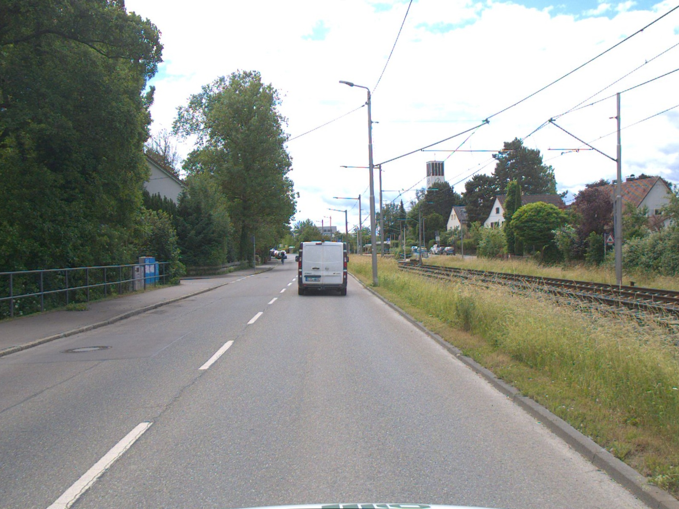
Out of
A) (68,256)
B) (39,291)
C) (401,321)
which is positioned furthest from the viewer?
(68,256)

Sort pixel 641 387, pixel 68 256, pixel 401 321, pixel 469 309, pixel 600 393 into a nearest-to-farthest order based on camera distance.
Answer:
pixel 641 387 < pixel 600 393 < pixel 469 309 < pixel 401 321 < pixel 68 256

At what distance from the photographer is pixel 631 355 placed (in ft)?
22.6

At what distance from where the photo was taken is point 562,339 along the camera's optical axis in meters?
8.56

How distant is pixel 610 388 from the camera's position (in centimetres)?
679

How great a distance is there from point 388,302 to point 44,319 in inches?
398

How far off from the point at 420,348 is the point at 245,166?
61538 mm

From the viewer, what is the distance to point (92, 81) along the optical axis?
18.7 metres

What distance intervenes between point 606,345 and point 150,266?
28.8 metres

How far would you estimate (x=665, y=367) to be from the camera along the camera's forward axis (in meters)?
6.25

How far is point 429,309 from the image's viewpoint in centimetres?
1721

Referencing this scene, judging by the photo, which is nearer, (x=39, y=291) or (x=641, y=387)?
(x=641, y=387)

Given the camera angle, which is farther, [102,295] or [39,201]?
[102,295]

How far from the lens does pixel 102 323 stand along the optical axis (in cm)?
1654

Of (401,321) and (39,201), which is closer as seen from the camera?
(401,321)

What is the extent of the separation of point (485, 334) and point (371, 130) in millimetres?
21506

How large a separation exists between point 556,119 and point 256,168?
44.3 metres

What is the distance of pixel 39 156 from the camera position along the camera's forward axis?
24180 mm

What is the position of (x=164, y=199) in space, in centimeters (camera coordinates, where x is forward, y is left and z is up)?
(6183, 1583, 476)

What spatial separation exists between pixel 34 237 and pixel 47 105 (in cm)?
405

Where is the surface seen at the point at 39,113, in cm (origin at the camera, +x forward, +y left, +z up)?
(1892, 830, 372)

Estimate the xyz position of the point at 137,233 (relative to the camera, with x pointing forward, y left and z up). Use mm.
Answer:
(30213, 8917, 899)

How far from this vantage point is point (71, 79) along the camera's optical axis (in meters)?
18.9
